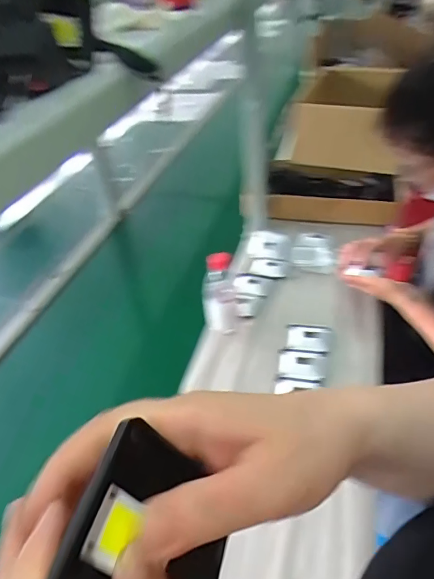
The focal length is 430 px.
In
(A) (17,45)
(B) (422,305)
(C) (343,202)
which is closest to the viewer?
(A) (17,45)

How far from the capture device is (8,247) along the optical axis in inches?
50.35

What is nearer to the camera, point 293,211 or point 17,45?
point 17,45

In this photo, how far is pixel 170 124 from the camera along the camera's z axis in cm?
186.7

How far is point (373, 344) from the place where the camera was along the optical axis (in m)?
0.838

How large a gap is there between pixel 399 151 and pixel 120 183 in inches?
40.15

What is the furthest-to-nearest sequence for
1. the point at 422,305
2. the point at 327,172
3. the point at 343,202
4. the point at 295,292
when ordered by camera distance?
the point at 327,172, the point at 343,202, the point at 295,292, the point at 422,305

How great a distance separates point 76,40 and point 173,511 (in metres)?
0.427

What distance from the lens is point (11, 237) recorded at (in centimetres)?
128.0

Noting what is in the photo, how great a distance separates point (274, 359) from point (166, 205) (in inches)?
40.08

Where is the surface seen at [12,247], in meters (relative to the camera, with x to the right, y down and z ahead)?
(-0.608, -0.125, 1.286)

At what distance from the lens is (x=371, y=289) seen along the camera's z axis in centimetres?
86.0

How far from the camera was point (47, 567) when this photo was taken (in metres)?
0.136

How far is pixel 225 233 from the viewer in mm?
1799

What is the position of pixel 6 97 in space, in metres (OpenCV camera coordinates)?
(-0.173, -0.158, 0.357)

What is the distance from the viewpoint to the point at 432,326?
0.805m

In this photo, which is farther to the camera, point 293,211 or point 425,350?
point 293,211

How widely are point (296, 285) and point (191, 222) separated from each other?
845 mm

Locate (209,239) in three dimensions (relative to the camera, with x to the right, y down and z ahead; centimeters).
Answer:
(-2.9, -20.7, 178.6)

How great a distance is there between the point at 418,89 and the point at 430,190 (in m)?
0.202

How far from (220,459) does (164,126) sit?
193.7 cm

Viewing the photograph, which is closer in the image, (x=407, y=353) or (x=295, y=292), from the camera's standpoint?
(x=407, y=353)

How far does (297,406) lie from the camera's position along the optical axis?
0.622 feet
